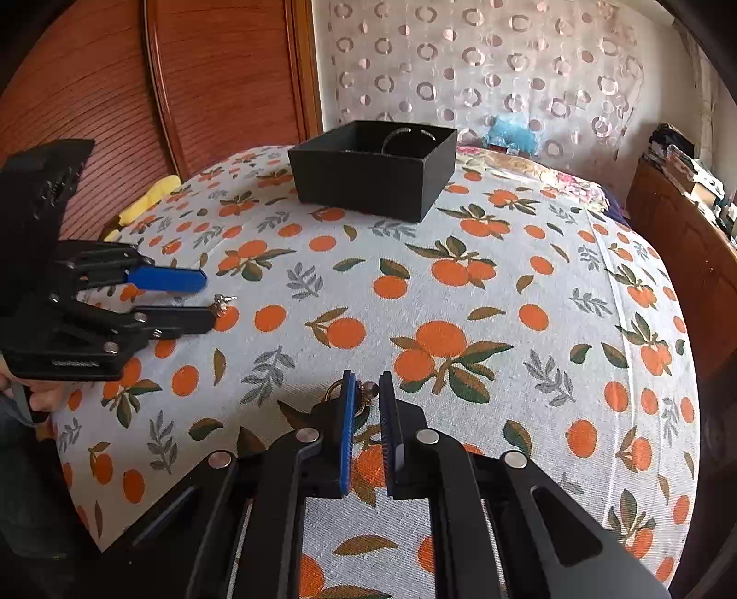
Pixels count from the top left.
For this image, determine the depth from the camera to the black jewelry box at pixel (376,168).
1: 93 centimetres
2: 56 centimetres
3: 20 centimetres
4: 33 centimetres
3: 20 centimetres
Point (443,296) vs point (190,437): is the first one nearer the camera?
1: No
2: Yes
1: No
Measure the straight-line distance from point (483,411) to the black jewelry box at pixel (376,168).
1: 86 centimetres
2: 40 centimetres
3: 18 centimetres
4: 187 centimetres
3: 18 centimetres
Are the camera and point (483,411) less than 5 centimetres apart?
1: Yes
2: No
2: No
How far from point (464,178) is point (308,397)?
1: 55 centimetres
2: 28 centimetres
2: 28 centimetres
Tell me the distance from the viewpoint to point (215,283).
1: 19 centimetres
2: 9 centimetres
1: 19 centimetres
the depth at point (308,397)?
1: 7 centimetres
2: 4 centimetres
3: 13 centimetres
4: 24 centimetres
3: 13 centimetres
